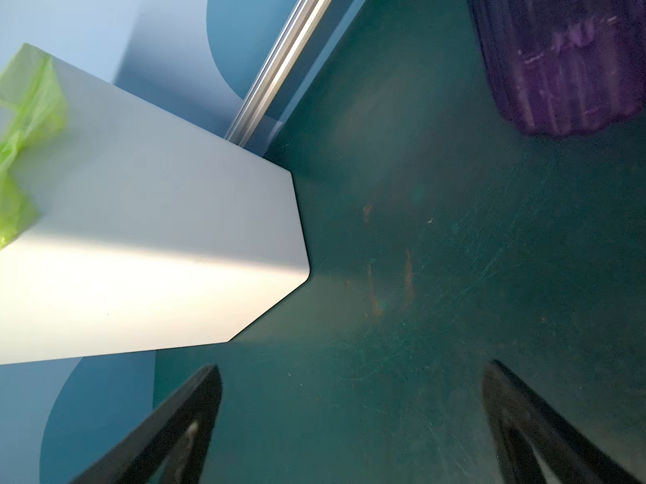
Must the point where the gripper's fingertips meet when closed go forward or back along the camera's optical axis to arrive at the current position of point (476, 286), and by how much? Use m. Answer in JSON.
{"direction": "forward", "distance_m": 0.124}

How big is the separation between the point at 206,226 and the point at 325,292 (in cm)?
16.0

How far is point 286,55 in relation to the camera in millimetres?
399

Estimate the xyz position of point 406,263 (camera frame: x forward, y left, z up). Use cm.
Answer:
(27.4, -8.6, -2.0)

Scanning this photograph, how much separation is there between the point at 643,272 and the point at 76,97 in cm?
46.9

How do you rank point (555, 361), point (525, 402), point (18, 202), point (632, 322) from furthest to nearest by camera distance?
point (18, 202), point (555, 361), point (632, 322), point (525, 402)

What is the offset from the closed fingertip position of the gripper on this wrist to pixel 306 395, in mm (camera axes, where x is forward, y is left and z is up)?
(254, 24, -133)

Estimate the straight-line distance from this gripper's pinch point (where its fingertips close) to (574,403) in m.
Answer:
0.176

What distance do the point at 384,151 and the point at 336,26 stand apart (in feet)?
0.846

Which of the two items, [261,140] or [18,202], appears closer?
[18,202]

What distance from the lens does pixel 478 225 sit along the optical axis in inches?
8.91

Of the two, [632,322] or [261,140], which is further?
[261,140]

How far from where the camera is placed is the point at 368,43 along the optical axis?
14.98 inches

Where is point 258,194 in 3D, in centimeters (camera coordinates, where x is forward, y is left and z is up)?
(38.4, 8.9, 6.3)

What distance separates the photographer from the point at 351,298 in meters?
0.323

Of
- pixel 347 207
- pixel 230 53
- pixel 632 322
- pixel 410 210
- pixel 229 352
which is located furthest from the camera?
pixel 229 352

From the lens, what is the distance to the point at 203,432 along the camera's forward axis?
9.4 centimetres

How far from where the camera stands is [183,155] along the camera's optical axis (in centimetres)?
32.6

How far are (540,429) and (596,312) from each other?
0.513ft

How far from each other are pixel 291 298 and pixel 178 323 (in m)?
0.150

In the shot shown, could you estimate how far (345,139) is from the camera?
0.382 meters

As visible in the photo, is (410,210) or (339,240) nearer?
(410,210)

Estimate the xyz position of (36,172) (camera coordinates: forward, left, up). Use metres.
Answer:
(0.222, 0.218, 0.051)

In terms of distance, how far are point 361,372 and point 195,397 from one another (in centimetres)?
23.7

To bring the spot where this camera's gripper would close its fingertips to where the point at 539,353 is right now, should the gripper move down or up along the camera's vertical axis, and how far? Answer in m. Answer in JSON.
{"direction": "down", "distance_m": 0.028}

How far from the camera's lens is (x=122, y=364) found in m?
0.829

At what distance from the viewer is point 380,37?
1.193 feet
